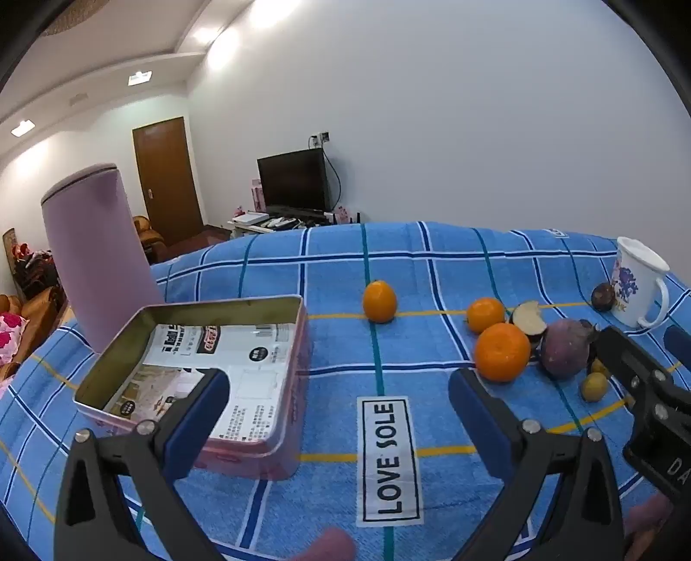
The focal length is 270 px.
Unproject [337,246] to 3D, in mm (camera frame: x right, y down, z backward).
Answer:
(0, -63, -333)

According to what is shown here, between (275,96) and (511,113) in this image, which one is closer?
(511,113)

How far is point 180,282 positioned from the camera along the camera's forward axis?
352 mm

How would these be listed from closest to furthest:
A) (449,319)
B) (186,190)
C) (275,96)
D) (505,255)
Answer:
(449,319) < (505,255) < (275,96) < (186,190)

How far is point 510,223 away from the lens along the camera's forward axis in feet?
3.449

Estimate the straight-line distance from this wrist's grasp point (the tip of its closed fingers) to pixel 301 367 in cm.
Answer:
7.1

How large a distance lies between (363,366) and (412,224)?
0.692ft

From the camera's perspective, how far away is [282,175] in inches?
72.99

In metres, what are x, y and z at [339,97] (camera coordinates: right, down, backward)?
(0.011, -1.277, -1.355)

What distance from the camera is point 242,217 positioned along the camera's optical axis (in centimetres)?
223.6

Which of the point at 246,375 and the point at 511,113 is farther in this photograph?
the point at 511,113

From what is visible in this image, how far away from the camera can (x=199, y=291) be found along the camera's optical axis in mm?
335

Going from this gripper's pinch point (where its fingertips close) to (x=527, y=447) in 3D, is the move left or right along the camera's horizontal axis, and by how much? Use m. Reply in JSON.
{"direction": "right", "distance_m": 0.052}

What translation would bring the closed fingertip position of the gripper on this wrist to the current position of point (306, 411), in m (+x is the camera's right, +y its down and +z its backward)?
(-0.023, 0.053, -0.055)

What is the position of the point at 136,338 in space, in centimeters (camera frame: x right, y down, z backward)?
(-22.8, 4.9, -23.3)

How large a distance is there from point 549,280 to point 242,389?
0.386 m

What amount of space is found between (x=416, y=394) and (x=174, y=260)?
16.38 inches

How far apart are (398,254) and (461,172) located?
1.120 meters

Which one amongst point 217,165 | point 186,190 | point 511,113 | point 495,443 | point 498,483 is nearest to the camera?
point 495,443

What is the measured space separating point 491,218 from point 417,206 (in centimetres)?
43.3

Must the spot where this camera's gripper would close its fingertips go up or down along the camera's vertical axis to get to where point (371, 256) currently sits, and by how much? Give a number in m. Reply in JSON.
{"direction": "up", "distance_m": 0.082}

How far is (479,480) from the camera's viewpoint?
11.3 cm

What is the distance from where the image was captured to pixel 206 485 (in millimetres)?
127

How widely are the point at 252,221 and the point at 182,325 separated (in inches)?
78.40

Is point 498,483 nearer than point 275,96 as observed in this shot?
Yes

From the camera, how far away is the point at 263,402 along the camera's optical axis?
0.192 metres

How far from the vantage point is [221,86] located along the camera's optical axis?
2129 millimetres
